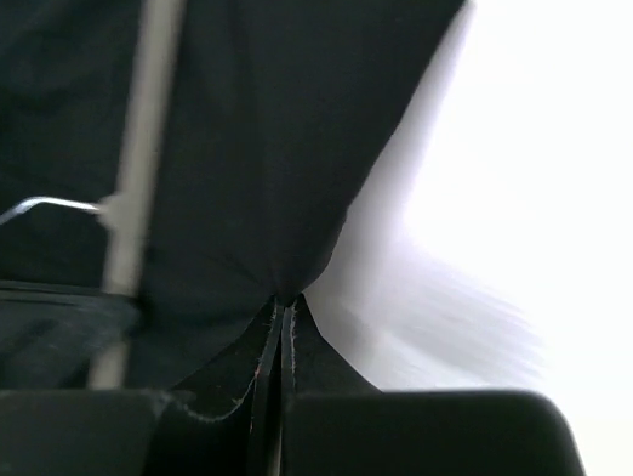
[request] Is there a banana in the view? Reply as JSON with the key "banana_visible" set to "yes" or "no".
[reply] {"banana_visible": "no"}
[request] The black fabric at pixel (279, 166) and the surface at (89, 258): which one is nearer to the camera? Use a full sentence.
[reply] Comparing the black fabric at pixel (279, 166) with the surface at (89, 258), the nearer to the camera is the black fabric at pixel (279, 166).
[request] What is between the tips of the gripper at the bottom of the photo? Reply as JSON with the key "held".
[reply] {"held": "dark fabric"}
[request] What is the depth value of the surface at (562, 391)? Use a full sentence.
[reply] From the lens, the surface at (562, 391) is about 16.1 cm away.
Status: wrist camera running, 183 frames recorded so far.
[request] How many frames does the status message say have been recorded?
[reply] 183 frames
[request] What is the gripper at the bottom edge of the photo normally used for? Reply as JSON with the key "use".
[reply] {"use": "grasping and moving objects"}
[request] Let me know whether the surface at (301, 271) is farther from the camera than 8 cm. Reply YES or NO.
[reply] YES
